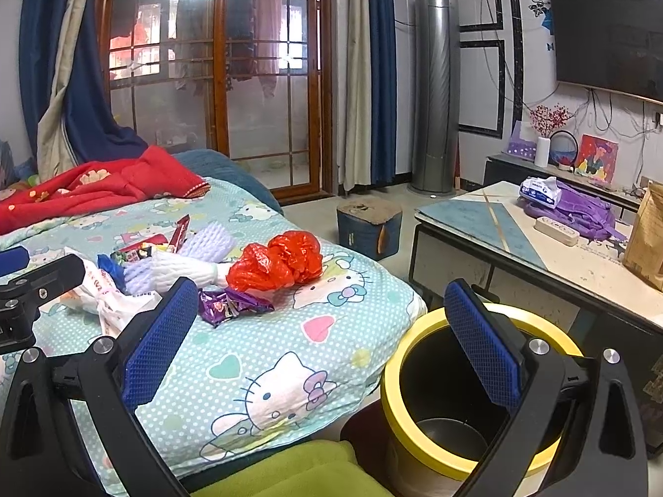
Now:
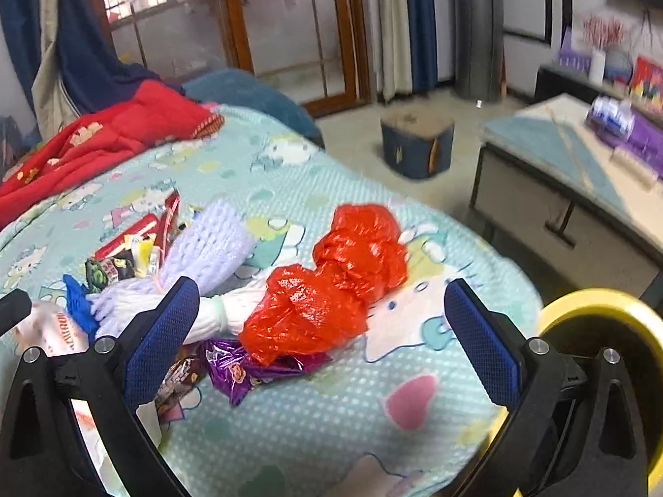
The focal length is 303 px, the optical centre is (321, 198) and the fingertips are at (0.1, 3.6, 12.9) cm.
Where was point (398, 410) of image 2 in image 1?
[310, 330]
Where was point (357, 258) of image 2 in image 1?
[290, 246]
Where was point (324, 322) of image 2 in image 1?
[271, 271]
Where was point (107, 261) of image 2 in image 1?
[132, 252]
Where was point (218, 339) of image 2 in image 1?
[209, 289]
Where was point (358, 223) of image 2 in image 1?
[294, 235]
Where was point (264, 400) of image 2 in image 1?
[232, 324]
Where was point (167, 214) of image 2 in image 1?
[181, 228]
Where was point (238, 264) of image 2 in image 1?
[225, 254]
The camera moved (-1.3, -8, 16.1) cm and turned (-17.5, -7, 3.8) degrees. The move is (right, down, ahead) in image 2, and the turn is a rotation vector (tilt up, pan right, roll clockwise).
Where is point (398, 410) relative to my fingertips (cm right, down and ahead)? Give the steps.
Same point in image 1: (310, 330)
Lens distortion: too large to triangulate
Depth ≈ 13.5 cm
Right of the camera ≈ 4.3 cm
Down from the camera ≈ 11.9 cm
From the fingertips = (right, down, depth) - fingertips = (4.3, 11.9, 13.5) - (0.1, 3.6, 12.9) = (4.2, 8.3, 0.6) cm
Would closing now pinch that exact spot? no
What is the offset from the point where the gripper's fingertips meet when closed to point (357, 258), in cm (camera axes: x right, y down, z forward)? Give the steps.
Same point in image 1: (290, 246)
Lens distortion: small
Corrected for the turn = (290, 246) rotated by (17.5, 7, -3.8) degrees = (328, 153)
Disparity in y = 153 - 258 = -105 px
Pixels from centre = 153 - 198 = -45 px
Depth = (focal length * move down - pixels from centre * move ahead) / disparity = (303 * (-8) - (-45) * 16.1) / (-105) = (-2424 - (-724.5)) / (-105) = -1699.5 / (-105) = 16.2 cm
Right of the camera = (x - centre x) * depth / focal length = (357 - 321) * 16.2 / 303 = 1.9 cm
Down from the camera = (y - centre y) * depth / focal length = (258 - 198) * 16.2 / 303 = 3.2 cm
From the fingertips = (right, down, depth) - fingertips = (1.9, 3.2, 16.2) - (0.1, 3.6, 12.9) = (1.8, -0.4, 3.3) cm
Would closing now pinch that exact spot? no
